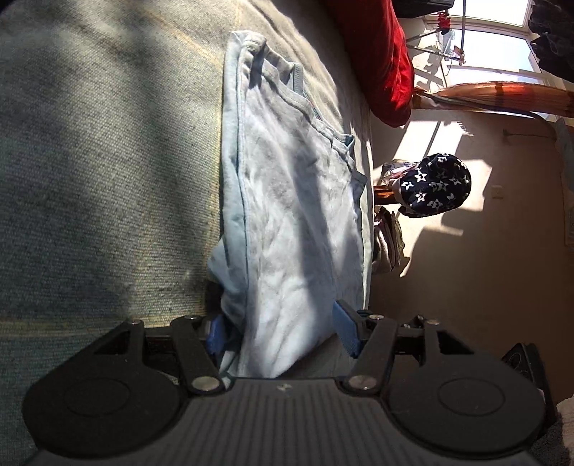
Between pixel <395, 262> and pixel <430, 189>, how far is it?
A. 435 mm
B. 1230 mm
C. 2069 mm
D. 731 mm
A. 435 mm
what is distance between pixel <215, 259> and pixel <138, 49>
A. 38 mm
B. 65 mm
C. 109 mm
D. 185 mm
C. 109 mm
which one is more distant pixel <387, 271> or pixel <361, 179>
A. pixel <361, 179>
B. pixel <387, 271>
B. pixel <387, 271>
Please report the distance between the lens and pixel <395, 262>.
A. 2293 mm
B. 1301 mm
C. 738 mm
B. 1301 mm
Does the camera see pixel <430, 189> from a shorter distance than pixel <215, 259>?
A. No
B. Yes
A. No
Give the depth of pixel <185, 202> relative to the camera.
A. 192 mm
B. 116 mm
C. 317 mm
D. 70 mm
B. 116 mm
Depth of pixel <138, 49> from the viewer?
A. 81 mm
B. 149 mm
A. 81 mm
